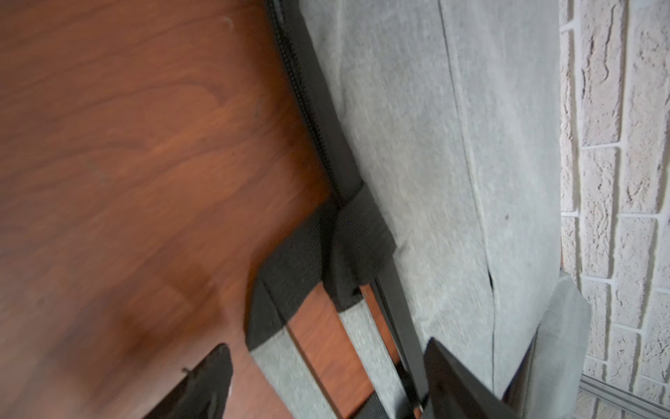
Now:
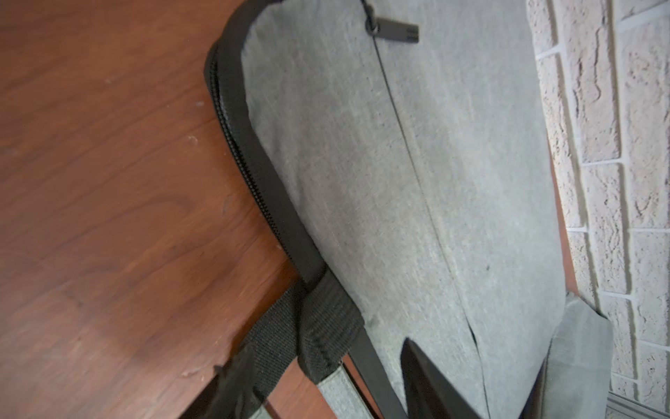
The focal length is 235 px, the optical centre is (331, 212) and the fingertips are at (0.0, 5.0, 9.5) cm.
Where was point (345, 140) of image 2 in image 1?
[389, 49]
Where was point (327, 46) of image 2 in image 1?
out of view
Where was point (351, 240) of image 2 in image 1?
[389, 157]
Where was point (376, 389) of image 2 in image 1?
[399, 322]
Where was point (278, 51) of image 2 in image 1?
out of view
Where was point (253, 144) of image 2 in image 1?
[299, 28]
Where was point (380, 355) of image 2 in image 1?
[406, 287]
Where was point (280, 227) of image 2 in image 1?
[321, 126]
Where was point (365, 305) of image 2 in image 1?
[398, 228]
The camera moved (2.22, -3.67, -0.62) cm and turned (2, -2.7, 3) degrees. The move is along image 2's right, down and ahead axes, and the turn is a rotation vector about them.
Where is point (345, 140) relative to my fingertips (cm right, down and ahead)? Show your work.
Match in image 1: (389, 49)
Lens distortion: small
With the camera's turn undone = (389, 49) rotated by (-2, 2.7, -3) degrees = (391, 56)
Parallax in y = 56 − 140 = -84 px
Pixels from centre = 56 − 212 = -156 px
Depth = (focal length × move down − pixels from centre × move ahead) ÷ parallax = (235 × (-3.67) − (-156) × (-0.62)) ÷ (-84) = (-862.45 − 96.72) ÷ (-84) = -959.17 ÷ (-84) = 11.4 cm
Right of the camera ≈ 0.7 cm
Down from the camera ≈ -3.3 cm
From the fingertips = (right, down, depth) − fingertips = (0.7, -3.3, 11.4) − (0.0, 5.0, 9.5) = (0.7, -8.3, 1.9) cm
Between the fingers? no
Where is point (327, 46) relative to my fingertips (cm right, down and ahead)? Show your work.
Match in image 1: out of view, so can't triangulate
Estimated depth ≈ 11.1 cm
Right of the camera ≈ -0.2 cm
Down from the camera ≈ -7.4 cm
From the fingertips = (right, down, depth) − fingertips = (-0.2, -7.4, 11.1) − (0.0, 5.0, 9.5) = (-0.2, -12.4, 1.6) cm
Between the fingers? no
